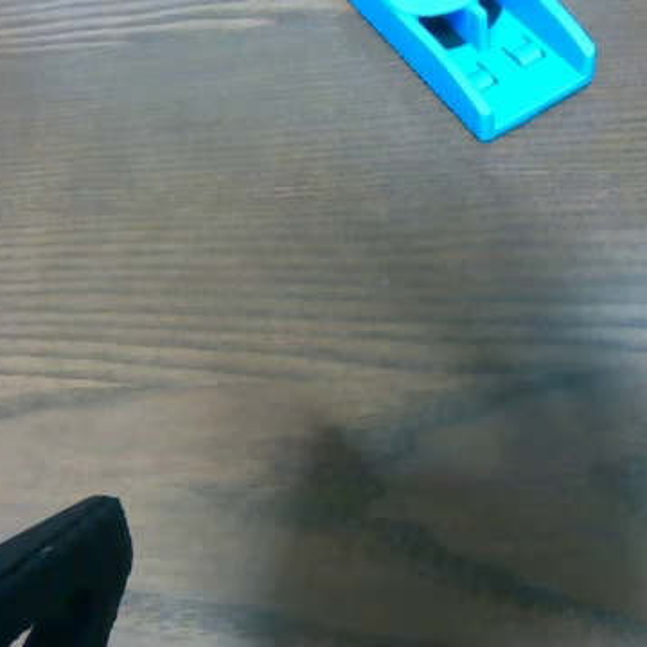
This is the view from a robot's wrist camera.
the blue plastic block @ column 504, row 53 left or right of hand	right
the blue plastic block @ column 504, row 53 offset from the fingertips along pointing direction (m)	0.180
